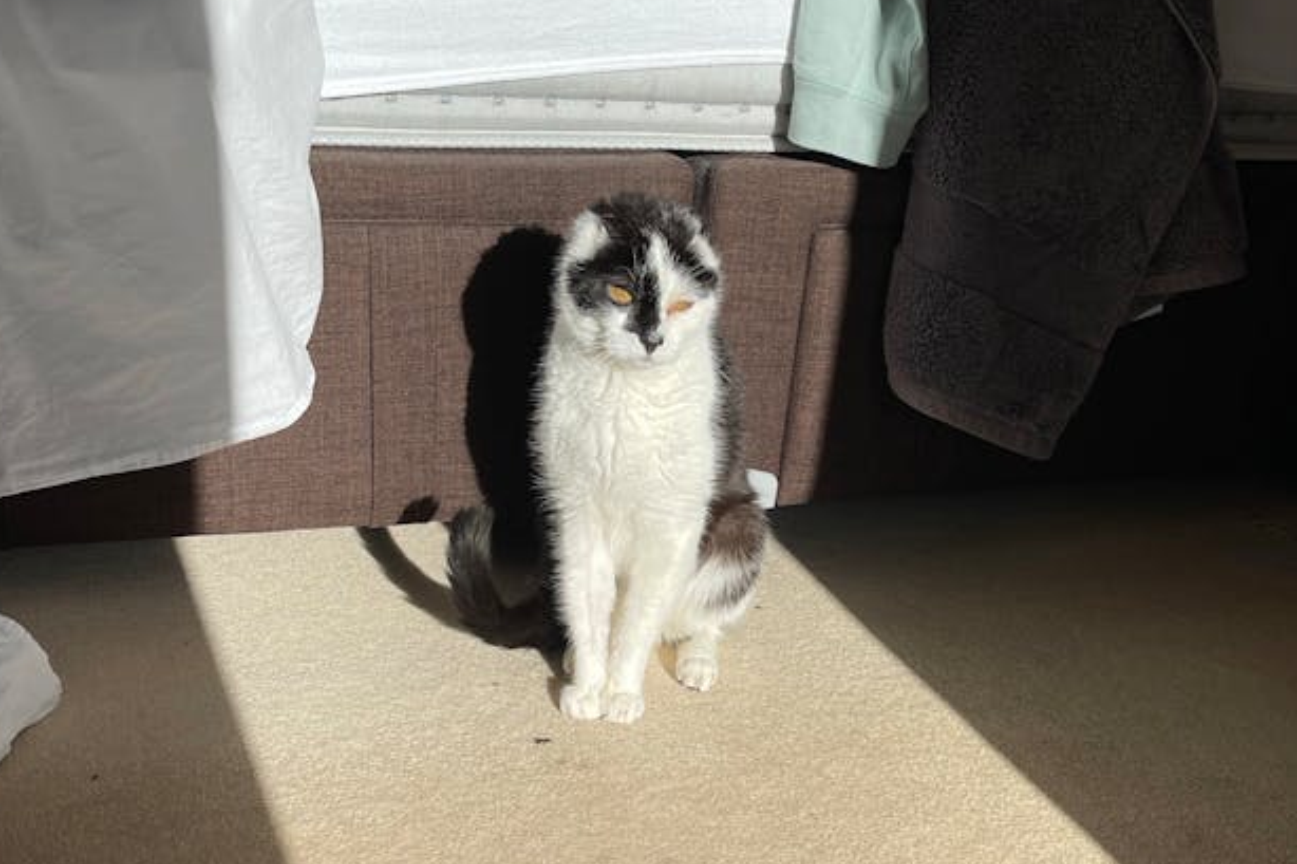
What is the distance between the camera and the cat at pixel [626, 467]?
Roughly 165 cm.
